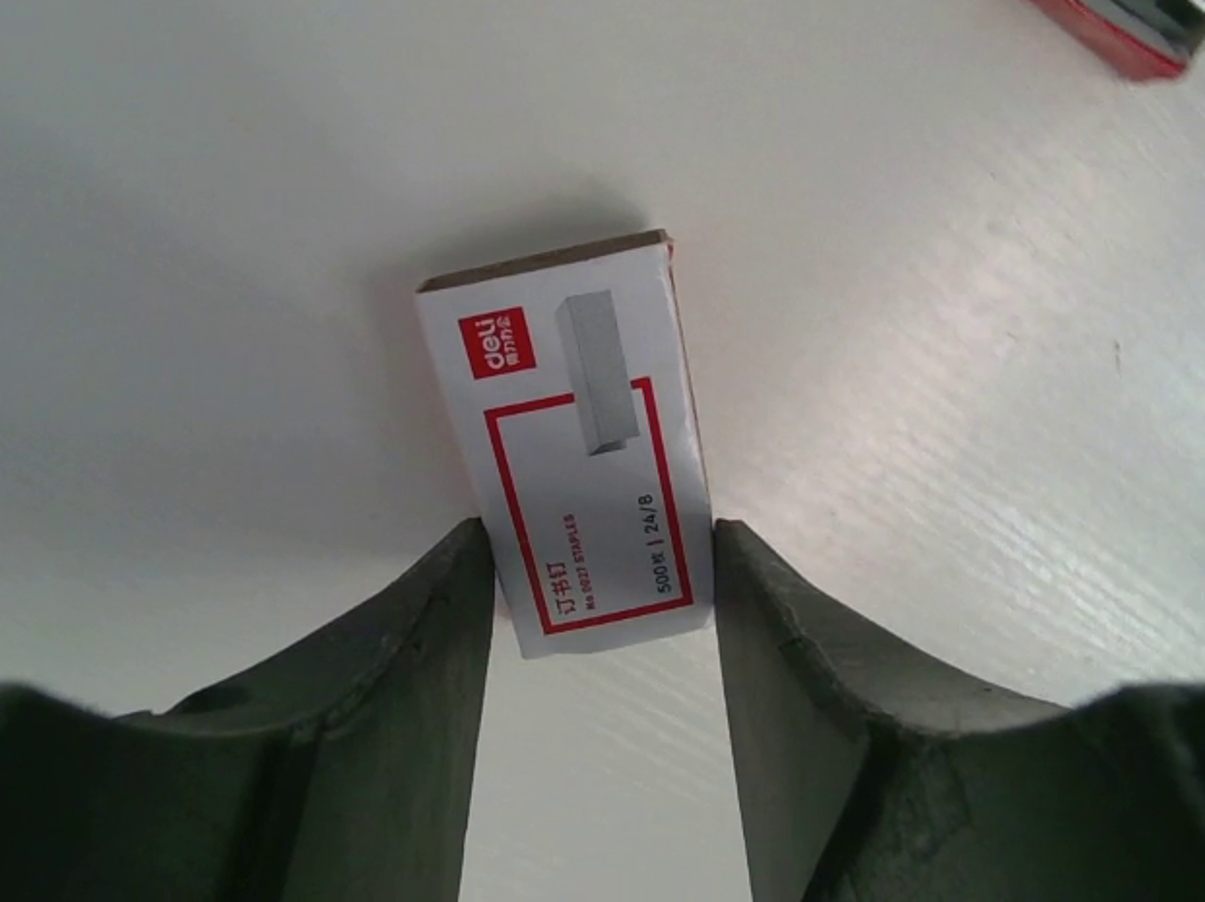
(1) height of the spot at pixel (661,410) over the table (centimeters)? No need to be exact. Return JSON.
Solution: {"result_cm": 2}
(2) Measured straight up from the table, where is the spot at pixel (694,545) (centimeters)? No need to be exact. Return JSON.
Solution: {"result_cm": 2}
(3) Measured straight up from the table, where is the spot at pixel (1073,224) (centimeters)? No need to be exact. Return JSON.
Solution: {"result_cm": 0}
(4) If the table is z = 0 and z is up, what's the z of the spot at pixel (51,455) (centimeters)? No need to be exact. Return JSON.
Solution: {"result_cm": 0}
